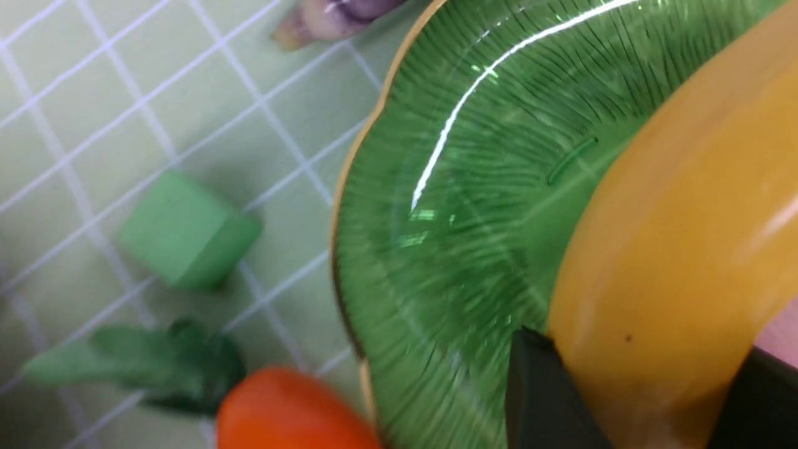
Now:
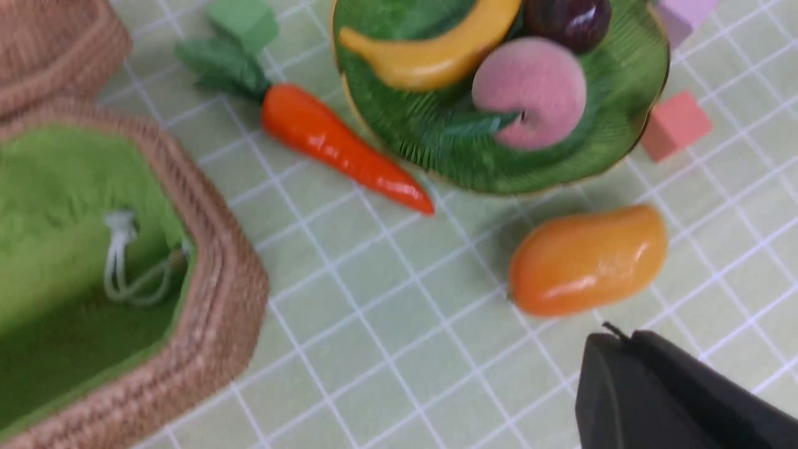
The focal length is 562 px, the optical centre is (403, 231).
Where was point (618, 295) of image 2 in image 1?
out of view
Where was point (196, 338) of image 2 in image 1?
out of view
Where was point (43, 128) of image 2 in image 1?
out of view
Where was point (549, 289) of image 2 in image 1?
out of view
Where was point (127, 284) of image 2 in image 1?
out of view
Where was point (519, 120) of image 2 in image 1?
out of view
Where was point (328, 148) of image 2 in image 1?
out of view
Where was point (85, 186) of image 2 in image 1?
out of view
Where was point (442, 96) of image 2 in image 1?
hidden
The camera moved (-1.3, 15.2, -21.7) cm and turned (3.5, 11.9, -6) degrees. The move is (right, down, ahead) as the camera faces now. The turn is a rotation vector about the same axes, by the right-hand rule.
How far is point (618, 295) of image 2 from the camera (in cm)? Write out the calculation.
Same point in image 1: out of view, so can't triangulate
Depth ≈ 37.2 cm
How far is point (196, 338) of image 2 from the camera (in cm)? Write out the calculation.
Same point in image 1: out of view, so can't triangulate
Depth ≈ 25.9 cm
